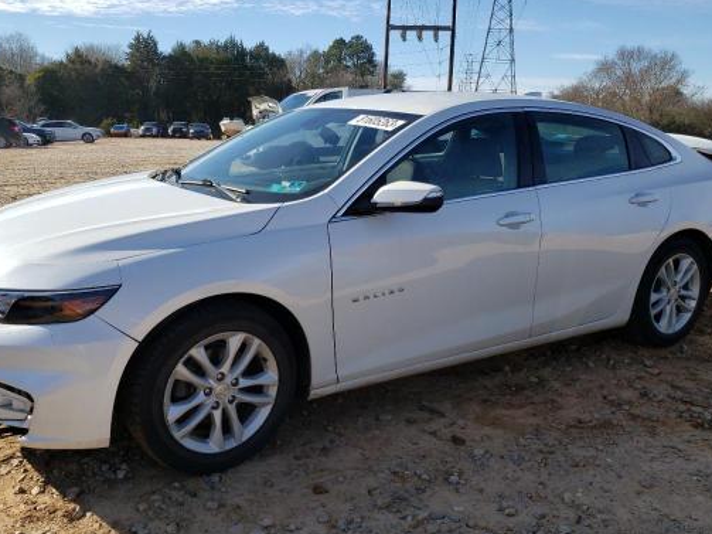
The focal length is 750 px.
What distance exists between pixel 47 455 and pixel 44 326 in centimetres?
85

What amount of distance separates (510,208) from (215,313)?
1.70 metres

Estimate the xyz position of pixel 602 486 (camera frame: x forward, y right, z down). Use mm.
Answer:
(3284, 1060, 945)

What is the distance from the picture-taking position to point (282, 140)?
166 inches

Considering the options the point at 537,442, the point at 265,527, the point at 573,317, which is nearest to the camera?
the point at 265,527

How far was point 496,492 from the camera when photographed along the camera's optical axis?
10.6 feet

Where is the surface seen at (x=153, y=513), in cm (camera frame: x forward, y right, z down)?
(298, -81, 99)

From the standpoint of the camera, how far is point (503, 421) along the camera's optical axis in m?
3.90

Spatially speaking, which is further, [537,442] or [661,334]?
[661,334]

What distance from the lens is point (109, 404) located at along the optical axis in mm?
2910

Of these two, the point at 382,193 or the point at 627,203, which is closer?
the point at 382,193

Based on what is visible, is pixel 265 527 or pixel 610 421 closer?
pixel 265 527

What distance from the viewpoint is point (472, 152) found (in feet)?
13.1

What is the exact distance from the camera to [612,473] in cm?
339

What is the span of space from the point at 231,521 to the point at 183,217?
1.28 metres

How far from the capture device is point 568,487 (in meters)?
3.26

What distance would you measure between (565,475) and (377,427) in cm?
93

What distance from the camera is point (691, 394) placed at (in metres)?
4.32

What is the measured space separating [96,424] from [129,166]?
1917 cm

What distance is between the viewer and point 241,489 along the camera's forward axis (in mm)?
3174

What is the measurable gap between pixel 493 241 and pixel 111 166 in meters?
19.1

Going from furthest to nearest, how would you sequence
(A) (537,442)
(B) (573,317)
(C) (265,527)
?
(B) (573,317)
(A) (537,442)
(C) (265,527)

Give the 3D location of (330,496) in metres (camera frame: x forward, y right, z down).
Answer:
(3.15, -0.11, 0.96)
